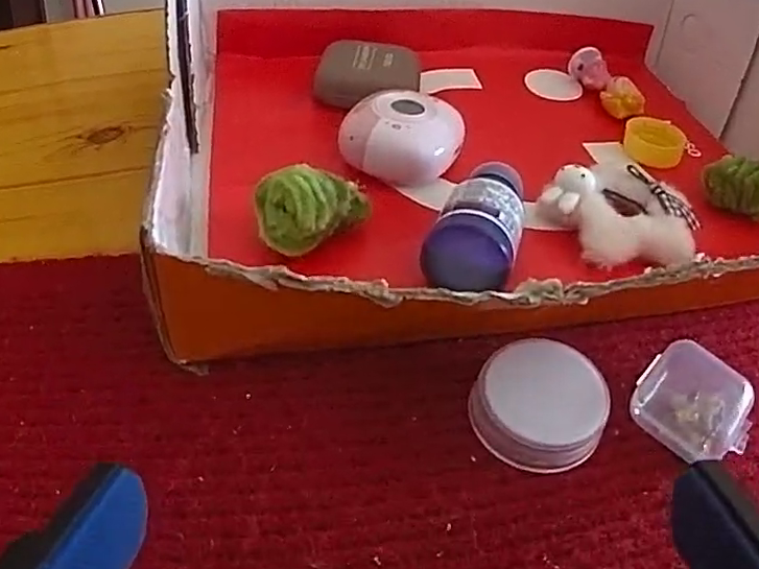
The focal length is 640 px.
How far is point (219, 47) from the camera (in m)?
0.296
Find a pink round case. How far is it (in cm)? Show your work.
Pixel: (402, 125)
Edges: (349, 110), (454, 162)
Size in pixels = sqrt((454 - 349)**2 + (162 - 110)**2) = 117 px
Actual size ~ 4.4 cm
Distance = focal length * actual size / size in pixels = 640 * 4.4 / 117 = 24.1 cm
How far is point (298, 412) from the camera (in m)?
0.167
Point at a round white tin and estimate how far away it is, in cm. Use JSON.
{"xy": [540, 402], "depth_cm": 16.5}
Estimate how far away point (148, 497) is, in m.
0.143
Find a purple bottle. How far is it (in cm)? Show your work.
Pixel: (472, 231)
Edges: (436, 219), (521, 236)
Size in pixels = sqrt((521 - 436)**2 + (236 - 219)**2) = 87 px
Actual size ~ 2.5 cm
Distance = focal length * actual size / size in pixels = 640 * 2.5 / 87 = 18.4 cm
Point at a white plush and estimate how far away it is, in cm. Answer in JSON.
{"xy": [619, 222], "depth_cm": 21.3}
